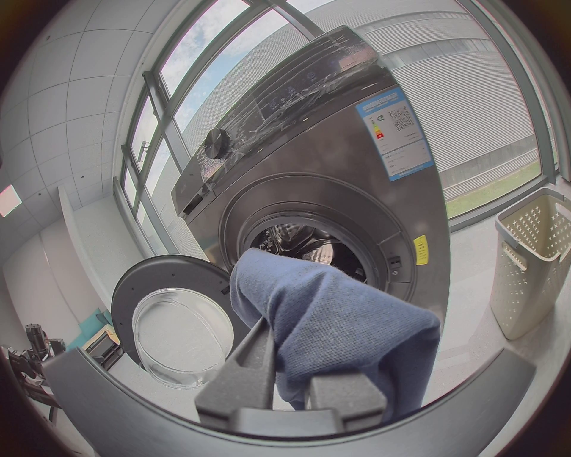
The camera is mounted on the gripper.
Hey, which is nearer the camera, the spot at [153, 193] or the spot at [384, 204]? The spot at [384, 204].
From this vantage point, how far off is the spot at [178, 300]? Around 32.5 cm.
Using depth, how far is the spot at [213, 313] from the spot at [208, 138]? Around 41.5 cm.
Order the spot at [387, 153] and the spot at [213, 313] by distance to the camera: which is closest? The spot at [387, 153].
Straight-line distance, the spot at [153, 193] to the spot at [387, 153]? Around 286.4 cm.
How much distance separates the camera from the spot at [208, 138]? Around 25.0 cm.
